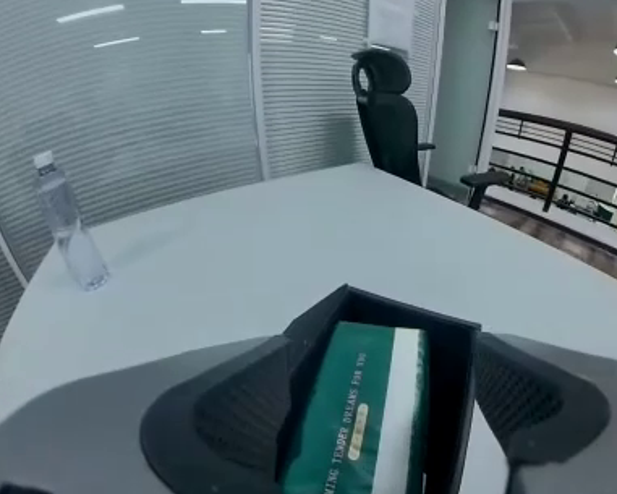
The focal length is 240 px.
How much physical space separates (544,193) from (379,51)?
243.5cm

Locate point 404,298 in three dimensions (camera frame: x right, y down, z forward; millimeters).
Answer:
(127, 74, 314)

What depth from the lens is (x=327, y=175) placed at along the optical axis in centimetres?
75.6

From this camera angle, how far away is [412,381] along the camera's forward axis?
139 mm

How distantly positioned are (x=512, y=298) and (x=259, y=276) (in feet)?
1.260

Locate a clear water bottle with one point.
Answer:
(68, 229)

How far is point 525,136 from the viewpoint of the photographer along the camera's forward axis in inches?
64.04

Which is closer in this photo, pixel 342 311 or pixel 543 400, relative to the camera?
pixel 543 400

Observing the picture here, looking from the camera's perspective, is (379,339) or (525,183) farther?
(525,183)

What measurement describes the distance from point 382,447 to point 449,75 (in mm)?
2373

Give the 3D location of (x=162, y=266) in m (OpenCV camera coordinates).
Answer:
(-0.262, 0.037, 0.438)

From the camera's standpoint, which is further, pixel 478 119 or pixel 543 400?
pixel 478 119

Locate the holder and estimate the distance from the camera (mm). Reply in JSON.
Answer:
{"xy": [394, 315], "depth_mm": 197}

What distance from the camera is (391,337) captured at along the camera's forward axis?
0.557ft

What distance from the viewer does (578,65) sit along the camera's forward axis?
1.131 m

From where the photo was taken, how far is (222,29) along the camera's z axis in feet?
2.261

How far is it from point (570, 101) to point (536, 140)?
3.404ft

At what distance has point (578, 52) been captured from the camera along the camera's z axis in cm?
104.7

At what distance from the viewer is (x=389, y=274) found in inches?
14.13

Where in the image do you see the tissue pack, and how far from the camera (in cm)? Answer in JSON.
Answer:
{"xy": [352, 449], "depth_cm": 11.6}
